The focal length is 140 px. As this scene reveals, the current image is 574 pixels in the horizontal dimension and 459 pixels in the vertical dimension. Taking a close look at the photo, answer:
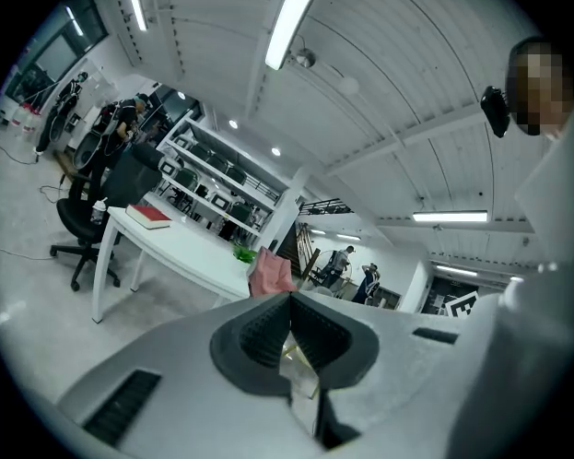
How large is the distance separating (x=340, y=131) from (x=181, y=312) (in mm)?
3061

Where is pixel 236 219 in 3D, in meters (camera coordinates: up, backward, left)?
(0.123, -1.724, 0.653)

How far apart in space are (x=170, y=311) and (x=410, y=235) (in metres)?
4.948

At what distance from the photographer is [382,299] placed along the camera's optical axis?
3105 mm

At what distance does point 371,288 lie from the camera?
2.789 metres

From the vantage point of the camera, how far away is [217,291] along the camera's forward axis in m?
0.556

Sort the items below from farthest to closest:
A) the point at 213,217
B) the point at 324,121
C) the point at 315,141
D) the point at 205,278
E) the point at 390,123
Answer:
the point at 213,217 → the point at 315,141 → the point at 324,121 → the point at 390,123 → the point at 205,278

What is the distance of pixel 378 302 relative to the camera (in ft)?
10.489

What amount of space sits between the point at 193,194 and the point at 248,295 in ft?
5.052

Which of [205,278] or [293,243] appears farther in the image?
[293,243]

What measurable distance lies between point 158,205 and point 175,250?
1.587 m

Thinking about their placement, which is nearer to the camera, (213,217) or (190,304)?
(190,304)

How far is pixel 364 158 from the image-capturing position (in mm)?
1708

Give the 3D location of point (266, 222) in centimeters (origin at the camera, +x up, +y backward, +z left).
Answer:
(11.7, -232.6, 34.3)

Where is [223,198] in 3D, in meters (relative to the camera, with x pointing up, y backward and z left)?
(0.416, -1.756, 0.863)

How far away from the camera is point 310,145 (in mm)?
2296

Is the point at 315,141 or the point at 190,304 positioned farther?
the point at 315,141

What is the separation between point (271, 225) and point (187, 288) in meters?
1.553

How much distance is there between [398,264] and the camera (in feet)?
10.821

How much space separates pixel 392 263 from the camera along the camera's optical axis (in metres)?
3.470

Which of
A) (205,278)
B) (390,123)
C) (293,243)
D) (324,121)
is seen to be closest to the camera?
(205,278)

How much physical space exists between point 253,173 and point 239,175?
0.475 m

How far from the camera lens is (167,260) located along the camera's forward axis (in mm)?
474
